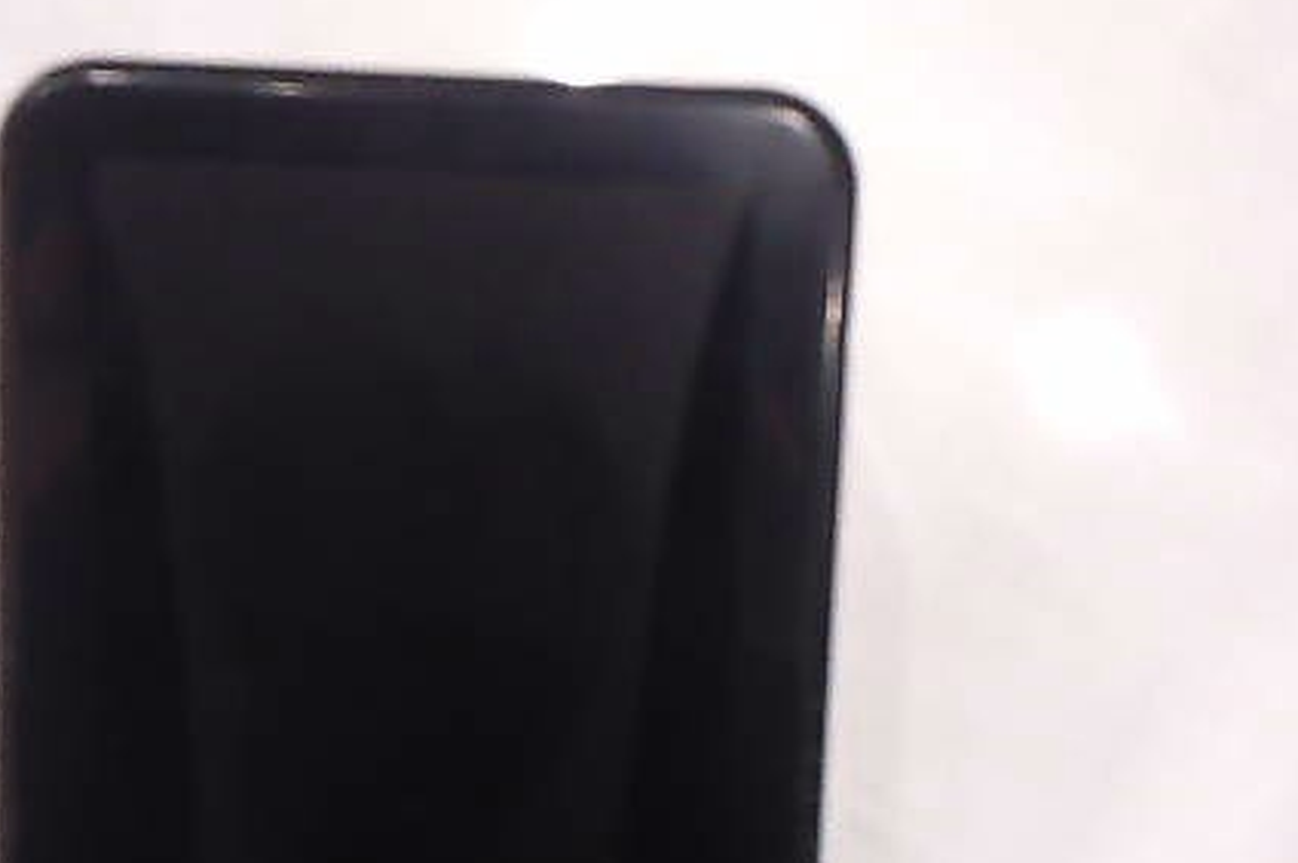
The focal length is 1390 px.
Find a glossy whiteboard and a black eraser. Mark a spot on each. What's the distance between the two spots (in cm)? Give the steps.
Glossy whiteboard: pixel (1167, 622), depth: about 11.7 cm
Black eraser: pixel (417, 677), depth: about 8.5 cm
Offset in the image plane: about 6.0 cm
Depth offset = 11.7 - 8.5 = 3.2 cm
Total distance = sqrt(offset in the image plane^2 + depth offset^2) = sqrt(6.0^2 + 3.2^2) = 6.8 cm
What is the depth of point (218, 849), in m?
0.085
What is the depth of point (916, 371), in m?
0.113
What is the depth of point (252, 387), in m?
0.081
